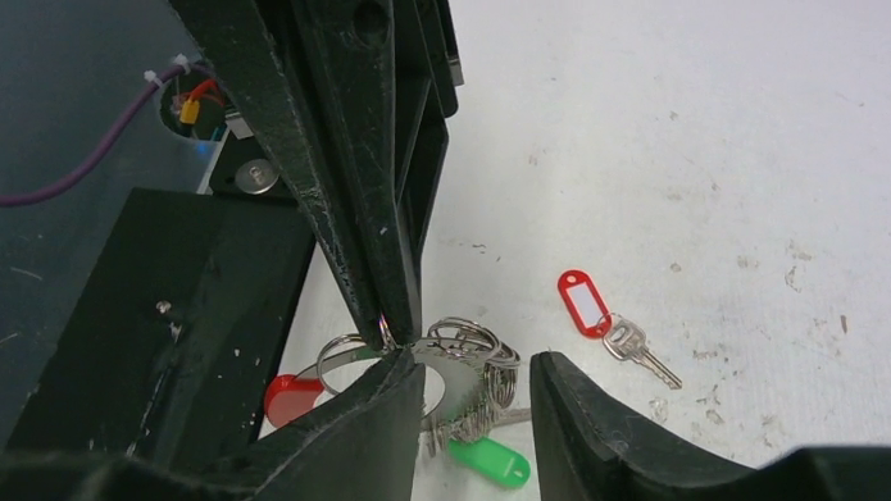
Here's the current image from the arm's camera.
Does the red-tagged key at pixel (578, 291) fall outside a 40 centimetres radius around the gripper's fingertips? (yes/no)
No.
In the picture, does the path from the green-tagged key at pixel (483, 456) to the red-tagged key at pixel (578, 291) go down or up?
Up.
